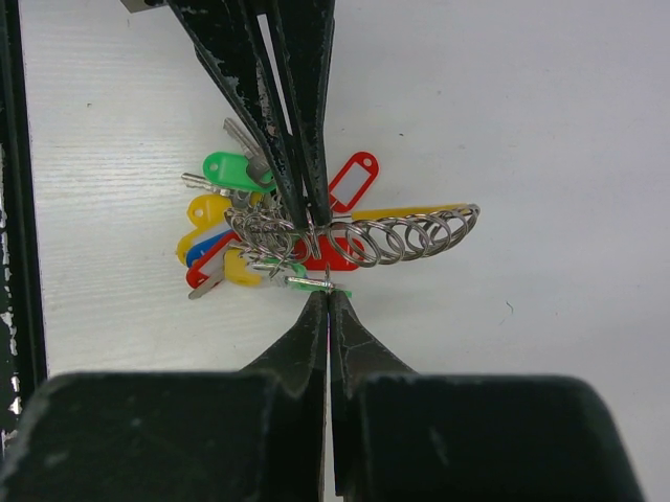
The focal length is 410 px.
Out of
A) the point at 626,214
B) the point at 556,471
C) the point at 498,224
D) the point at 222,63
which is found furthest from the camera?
the point at 626,214

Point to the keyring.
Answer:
(404, 238)

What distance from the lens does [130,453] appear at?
30 mm

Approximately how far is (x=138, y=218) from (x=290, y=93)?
17.5cm

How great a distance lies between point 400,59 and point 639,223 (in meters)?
0.240

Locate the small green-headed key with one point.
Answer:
(305, 281)

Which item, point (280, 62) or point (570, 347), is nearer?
point (280, 62)

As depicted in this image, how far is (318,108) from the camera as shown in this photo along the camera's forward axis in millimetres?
115

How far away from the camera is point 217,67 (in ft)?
0.339

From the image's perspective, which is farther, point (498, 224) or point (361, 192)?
point (498, 224)

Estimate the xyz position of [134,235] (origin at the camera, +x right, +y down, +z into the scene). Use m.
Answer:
(-0.121, -0.010, 0.245)

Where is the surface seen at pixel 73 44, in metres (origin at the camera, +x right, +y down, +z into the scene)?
(-0.157, -0.125, 0.244)

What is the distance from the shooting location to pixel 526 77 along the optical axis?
31.9cm

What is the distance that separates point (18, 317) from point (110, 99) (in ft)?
0.451

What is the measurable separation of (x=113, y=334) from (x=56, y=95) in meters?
0.146

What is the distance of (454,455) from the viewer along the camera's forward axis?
0.030 metres

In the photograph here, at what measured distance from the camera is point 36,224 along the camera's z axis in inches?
9.18

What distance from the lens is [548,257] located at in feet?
1.030

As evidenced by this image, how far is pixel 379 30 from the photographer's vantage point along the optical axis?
291 millimetres
